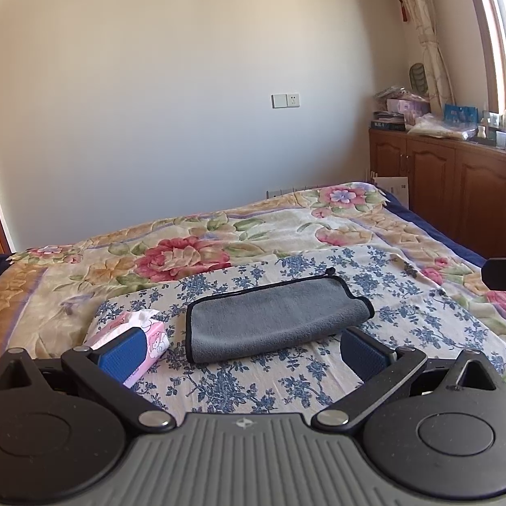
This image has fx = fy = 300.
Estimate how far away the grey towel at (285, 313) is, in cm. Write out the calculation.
Real size: about 29.7 cm
Endpoints: (185, 336), (363, 296)
Size in the image = sqrt((363 - 185)^2 + (336 - 296)^2) = 182 px
Depth = focal length * real size / size in the image = 300 * 29.7 / 182 = 49.0 cm
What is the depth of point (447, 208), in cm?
129.6
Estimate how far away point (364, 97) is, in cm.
170.7
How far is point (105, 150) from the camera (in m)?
1.547
